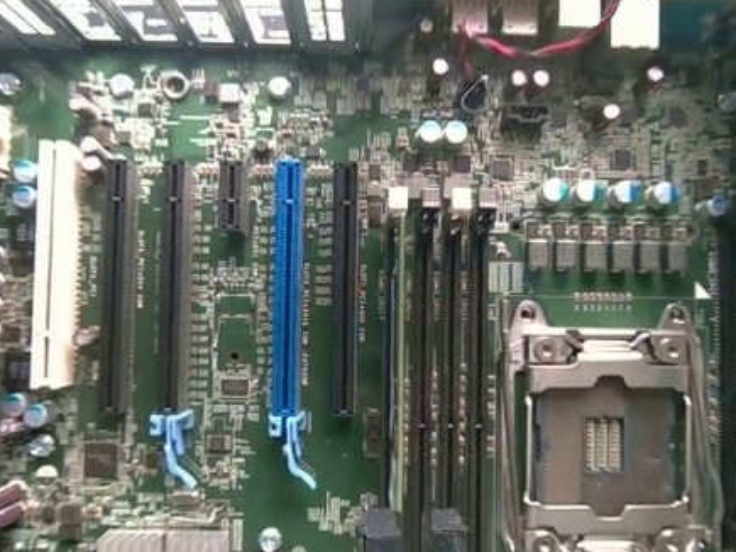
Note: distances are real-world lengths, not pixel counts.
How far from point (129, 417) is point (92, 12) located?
141mm

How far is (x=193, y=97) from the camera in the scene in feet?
0.818

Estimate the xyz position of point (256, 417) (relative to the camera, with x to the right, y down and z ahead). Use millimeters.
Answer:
(-41, 51, 243)

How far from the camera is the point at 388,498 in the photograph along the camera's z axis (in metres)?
0.241

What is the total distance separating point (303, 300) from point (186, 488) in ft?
0.261

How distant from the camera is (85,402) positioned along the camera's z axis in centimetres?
24.2

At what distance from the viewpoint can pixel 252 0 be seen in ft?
0.695

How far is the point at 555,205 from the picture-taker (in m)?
0.248

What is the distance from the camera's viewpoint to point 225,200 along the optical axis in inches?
9.36

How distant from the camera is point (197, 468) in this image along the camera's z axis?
0.241 m

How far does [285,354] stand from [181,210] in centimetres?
6.3

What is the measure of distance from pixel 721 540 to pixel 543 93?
0.178 meters

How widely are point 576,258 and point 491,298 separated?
35 mm

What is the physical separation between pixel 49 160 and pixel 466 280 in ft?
0.502

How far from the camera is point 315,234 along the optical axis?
0.247m

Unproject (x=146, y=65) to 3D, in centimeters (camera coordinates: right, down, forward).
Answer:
(-8.3, -7.9, 25.0)

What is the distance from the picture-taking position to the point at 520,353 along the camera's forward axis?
9.59 inches

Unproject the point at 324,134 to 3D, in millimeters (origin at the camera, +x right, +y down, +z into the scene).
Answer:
(-16, -53, 249)

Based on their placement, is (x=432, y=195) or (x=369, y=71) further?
(x=369, y=71)
